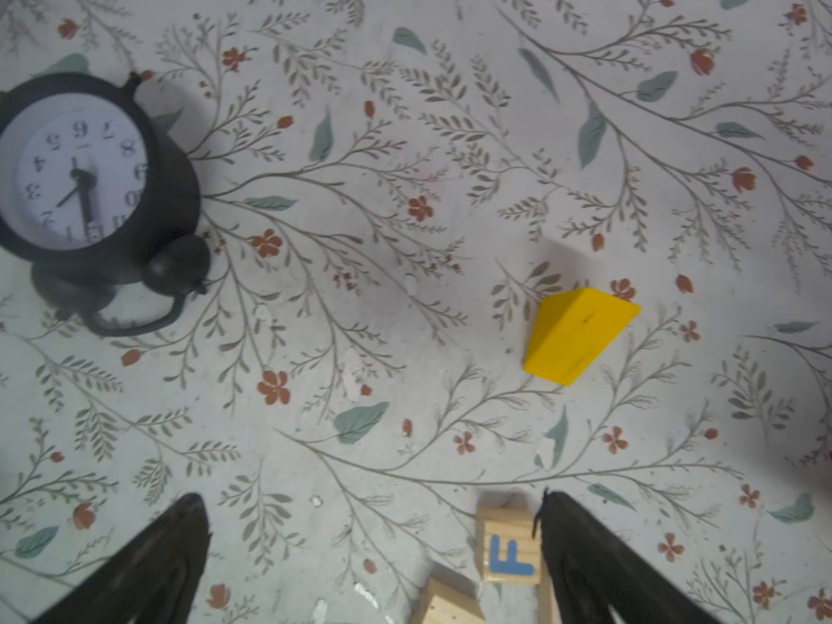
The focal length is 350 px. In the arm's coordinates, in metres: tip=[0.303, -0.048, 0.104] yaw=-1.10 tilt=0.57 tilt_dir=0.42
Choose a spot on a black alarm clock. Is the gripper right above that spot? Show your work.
Black alarm clock: at (79, 180)
Where the gripper would land: (369, 429)
Error right in the image ≈ -0.138 m
Error up in the image ≈ 0.117 m
Image right, in the arm's axes = (cos(yaw), sin(yaw)) = (cos(-1.10), sin(-1.10)) = (0.454, -0.891)
Image up, in the arm's axes = (-sin(yaw), cos(yaw)) = (0.891, 0.454)
Move = error right × image right + error up × image up = -0.138 × (0.454, -0.891) + 0.117 × (0.891, 0.454) = (0.042, 0.176) m
Target = tip + move = (0.303, -0.048) + (0.042, 0.176) = (0.345, 0.128) m
Length of the move = √(0.042² + 0.176²) = 0.181 m
Lined up (within 0.02 m)? 0.181 ≥ 0.02, so no
